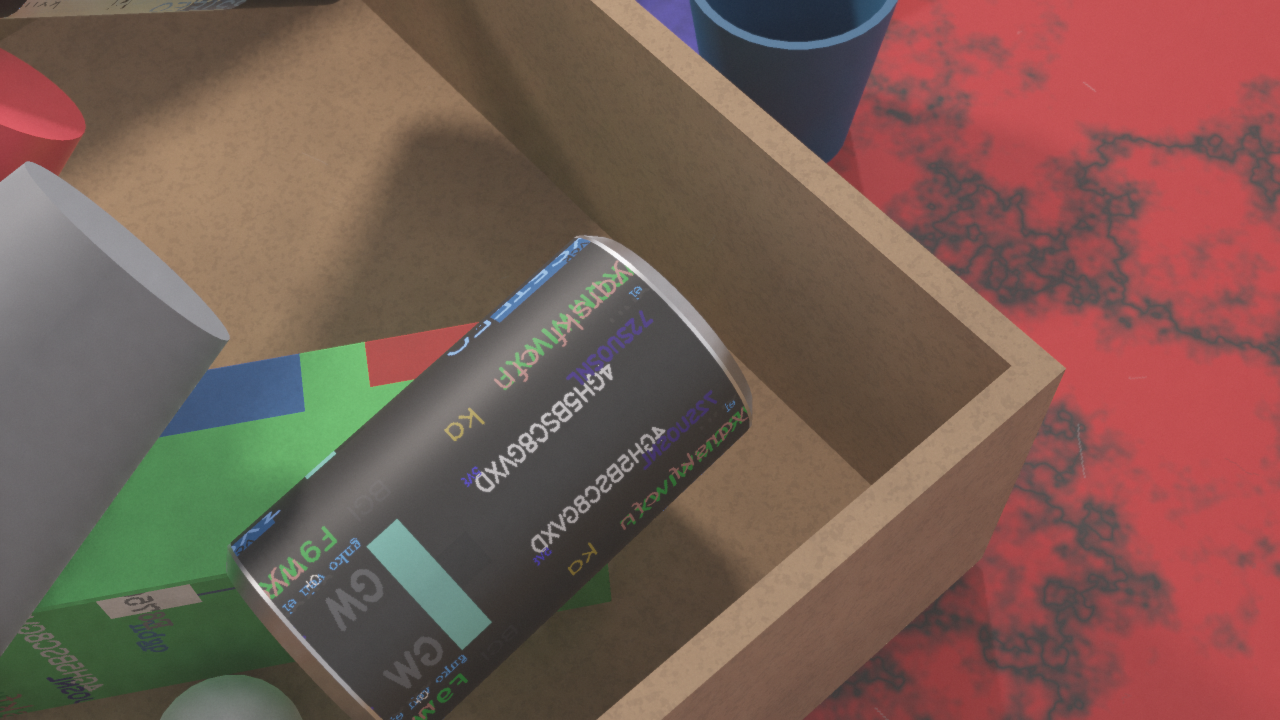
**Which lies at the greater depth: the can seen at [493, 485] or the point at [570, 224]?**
point at [570, 224]

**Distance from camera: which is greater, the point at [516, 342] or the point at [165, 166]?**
point at [165, 166]

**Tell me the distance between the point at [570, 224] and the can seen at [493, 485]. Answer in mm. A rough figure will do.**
206

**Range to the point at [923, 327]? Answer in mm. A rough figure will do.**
404

